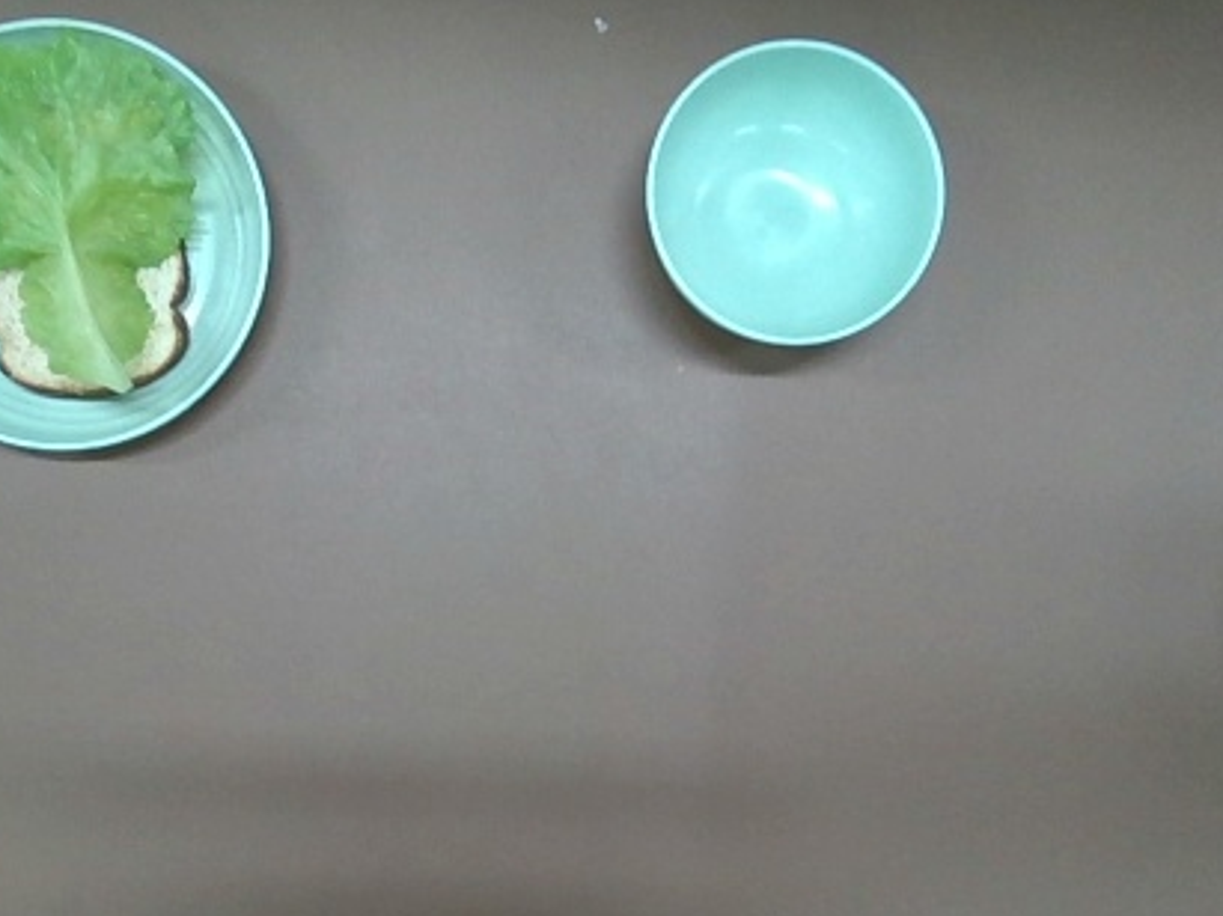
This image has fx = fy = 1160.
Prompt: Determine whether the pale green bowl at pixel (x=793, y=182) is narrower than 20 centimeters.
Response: yes

